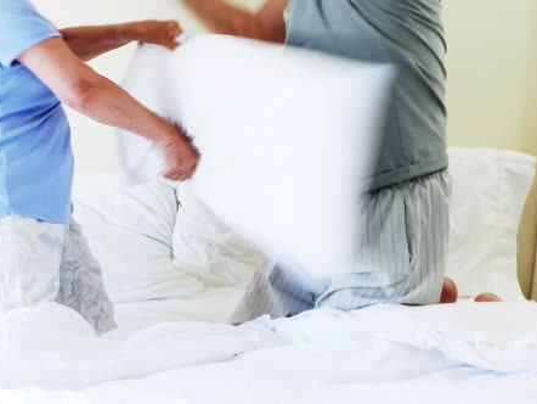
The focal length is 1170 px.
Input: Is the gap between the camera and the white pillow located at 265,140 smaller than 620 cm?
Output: Yep.
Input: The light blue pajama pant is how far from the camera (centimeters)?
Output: Around 273 cm.
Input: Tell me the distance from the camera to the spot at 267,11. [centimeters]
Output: Around 272 cm.
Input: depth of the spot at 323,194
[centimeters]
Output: Around 254 cm.
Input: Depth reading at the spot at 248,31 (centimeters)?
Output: Around 274 cm.
